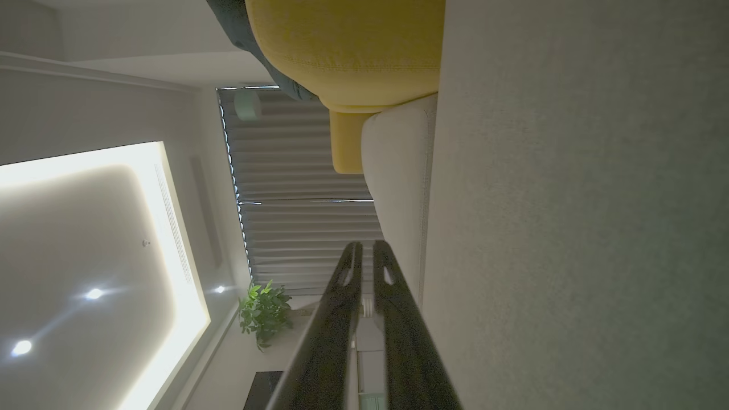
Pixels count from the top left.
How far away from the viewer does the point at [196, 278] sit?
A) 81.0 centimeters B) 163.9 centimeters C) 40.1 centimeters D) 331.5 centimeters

D

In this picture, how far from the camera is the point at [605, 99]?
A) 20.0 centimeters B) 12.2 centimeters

B

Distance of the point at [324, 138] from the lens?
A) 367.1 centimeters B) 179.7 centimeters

A

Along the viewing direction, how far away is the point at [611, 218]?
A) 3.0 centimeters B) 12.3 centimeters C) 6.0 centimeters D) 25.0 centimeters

B

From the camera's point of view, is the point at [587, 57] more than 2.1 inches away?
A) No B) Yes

B

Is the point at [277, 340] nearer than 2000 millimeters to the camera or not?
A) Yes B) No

B

